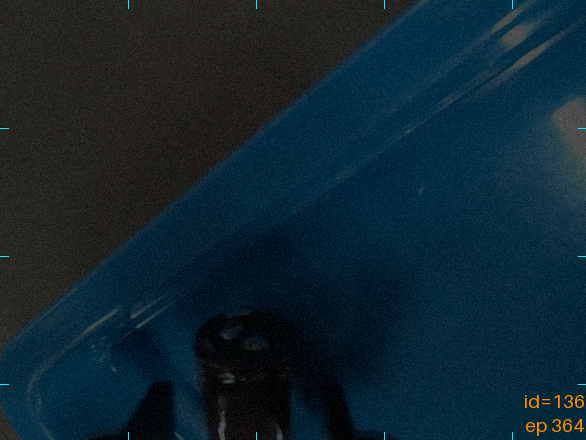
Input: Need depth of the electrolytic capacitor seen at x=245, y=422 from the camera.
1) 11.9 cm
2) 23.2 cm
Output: 1
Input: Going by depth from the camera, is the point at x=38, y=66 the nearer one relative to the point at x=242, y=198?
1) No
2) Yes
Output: 1
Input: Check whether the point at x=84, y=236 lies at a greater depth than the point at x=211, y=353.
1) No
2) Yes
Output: 2
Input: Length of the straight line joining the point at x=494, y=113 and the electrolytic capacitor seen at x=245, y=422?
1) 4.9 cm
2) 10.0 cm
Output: 2
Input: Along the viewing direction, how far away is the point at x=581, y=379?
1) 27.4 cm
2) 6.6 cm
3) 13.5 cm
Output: 3
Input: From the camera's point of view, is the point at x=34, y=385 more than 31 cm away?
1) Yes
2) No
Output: 2
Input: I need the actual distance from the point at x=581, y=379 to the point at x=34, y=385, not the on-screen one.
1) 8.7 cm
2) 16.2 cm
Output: 2
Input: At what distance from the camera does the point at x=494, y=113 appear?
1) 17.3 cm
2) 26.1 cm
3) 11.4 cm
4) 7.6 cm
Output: 3
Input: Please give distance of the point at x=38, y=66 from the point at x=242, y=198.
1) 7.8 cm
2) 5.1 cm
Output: 1
